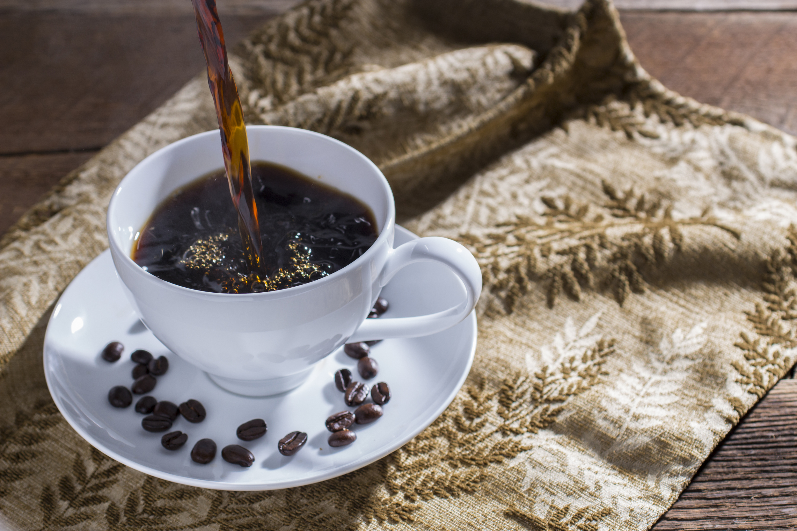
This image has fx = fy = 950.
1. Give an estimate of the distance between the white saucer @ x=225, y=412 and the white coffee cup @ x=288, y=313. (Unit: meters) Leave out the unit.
0.058
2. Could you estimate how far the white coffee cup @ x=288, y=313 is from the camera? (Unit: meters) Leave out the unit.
0.297
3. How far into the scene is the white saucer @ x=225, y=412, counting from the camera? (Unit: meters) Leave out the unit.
0.333
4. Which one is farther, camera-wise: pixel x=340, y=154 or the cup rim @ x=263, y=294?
pixel x=340, y=154
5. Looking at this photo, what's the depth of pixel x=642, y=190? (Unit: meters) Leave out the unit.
0.463
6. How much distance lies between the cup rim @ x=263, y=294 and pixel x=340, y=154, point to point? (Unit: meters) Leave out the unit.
0.082
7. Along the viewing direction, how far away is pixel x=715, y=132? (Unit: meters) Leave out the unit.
0.491
